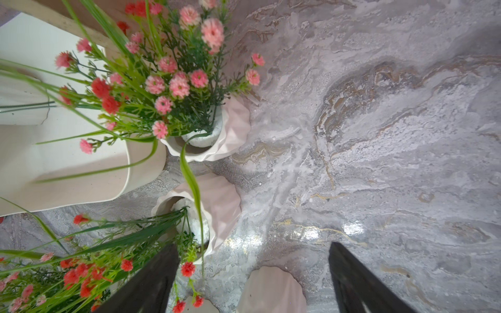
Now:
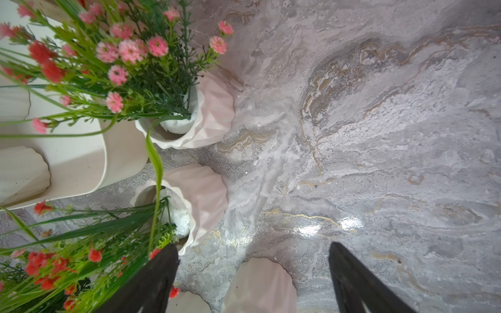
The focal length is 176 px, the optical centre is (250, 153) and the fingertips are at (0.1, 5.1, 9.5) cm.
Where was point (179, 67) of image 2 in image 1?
[211, 92]
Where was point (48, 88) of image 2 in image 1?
[101, 116]
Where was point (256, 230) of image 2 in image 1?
[268, 239]
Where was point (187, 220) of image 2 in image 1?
[205, 230]
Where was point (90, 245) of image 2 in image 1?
[121, 255]
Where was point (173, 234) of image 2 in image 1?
[193, 243]
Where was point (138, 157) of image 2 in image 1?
[156, 166]
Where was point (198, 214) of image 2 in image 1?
[217, 224]
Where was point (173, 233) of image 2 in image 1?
[193, 242]
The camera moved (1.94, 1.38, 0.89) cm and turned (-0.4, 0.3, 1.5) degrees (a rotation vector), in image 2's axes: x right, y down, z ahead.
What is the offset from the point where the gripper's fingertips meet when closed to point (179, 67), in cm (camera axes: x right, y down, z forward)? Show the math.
Same point in image 1: (211, 92)
Lens distortion: small
With the camera's turn undone = (211, 92) rotated by (0.4, -0.3, -1.5) degrees = (208, 92)
Parallax in x = 208 - 179 = 29 px
Pixels from centre = 208 - 250 = -42 px
Depth = (focal length * move right - pixels from centre * move ahead) / parallax = (176 * 1.94 - (-42) * 0.89) / 29 = (341.44 - (-37.38)) / 29 = 378.82 / 29 = 13.1 cm
Right of the camera ≈ -5.3 cm
Down from the camera ≈ -5.9 cm
Offset = (right, down, depth) - fingertips = (-5.3, -5.9, 13.1) - (0.1, 5.1, 9.5) = (-5.4, -11.0, 3.6) cm
If I closed now, would that point be between the fingertips? no
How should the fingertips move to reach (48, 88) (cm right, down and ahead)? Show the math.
Same point in image 1: (101, 116)
Lens distortion: small
With the camera's turn undone = (101, 116) rotated by (0.4, -0.3, -1.5) degrees = (98, 118)
Parallax in x = 98 - 48 = 50 px
Pixels from centre = 98 - 250 = -152 px
Depth = (focal length * move right - pixels from centre * move ahead) / parallax = (176 * 1.94 - (-152) * 0.89) / 50 = (341.44 - (-135.28)) / 50 = 476.72 / 50 = 9.5 cm
Right of the camera ≈ -11.0 cm
Down from the camera ≈ -3.3 cm
Offset = (right, down, depth) - fingertips = (-11.0, -3.3, 9.5) - (0.1, 5.1, 9.5) = (-11.1, -8.4, 0.0) cm
If I closed now, would that point be between the fingertips? no
